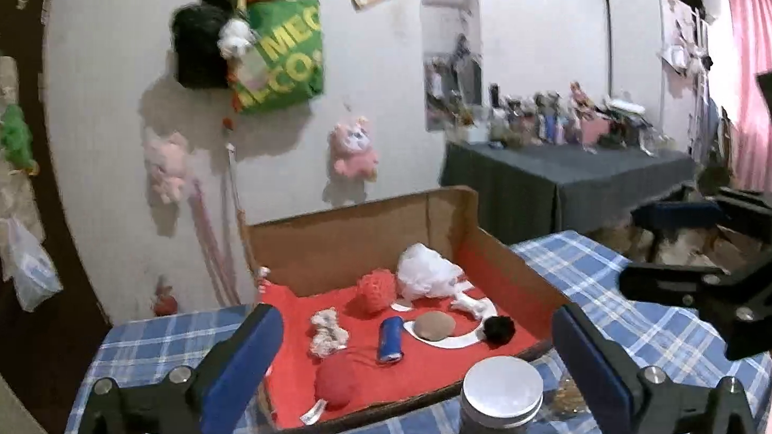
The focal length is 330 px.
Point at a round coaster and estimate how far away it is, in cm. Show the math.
Location: (434, 326)
Edges: (414, 322), (453, 329)
Size in pixels = √((453 − 414)² + (329 − 322)²) = 40 px
Physical size ≈ 5.4 cm
Depth = focal length × physical size / size in pixels = 330 × 5.4 / 40 = 44.6 cm
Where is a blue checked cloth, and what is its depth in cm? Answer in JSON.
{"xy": [588, 276], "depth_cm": 50.9}
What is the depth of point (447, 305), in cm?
47.0
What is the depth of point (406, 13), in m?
1.182
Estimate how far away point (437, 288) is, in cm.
46.1
